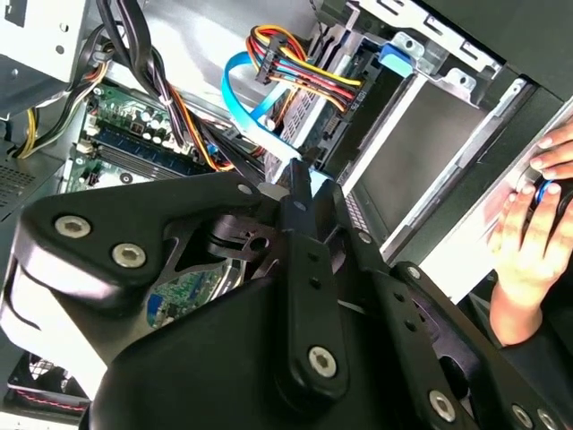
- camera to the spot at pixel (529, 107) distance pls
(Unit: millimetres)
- 174mm.
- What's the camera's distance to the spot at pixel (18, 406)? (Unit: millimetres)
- 290mm.
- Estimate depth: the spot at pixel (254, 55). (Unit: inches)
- 7in.
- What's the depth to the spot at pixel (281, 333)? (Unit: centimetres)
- 7cm.
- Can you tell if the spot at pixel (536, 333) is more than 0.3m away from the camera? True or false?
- True.
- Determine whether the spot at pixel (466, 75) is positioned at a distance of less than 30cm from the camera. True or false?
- True.
